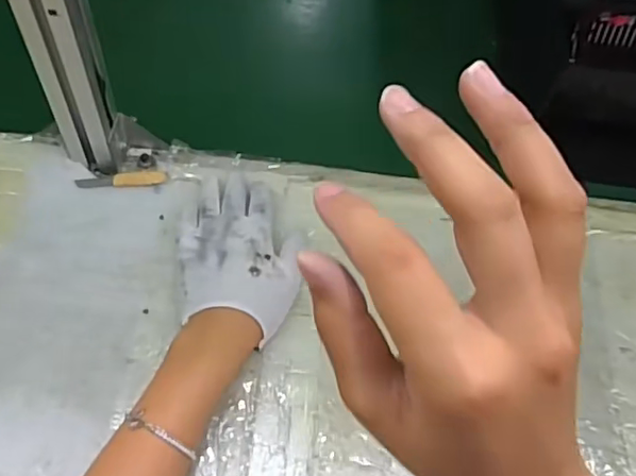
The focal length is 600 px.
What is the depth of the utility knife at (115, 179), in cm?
55.0
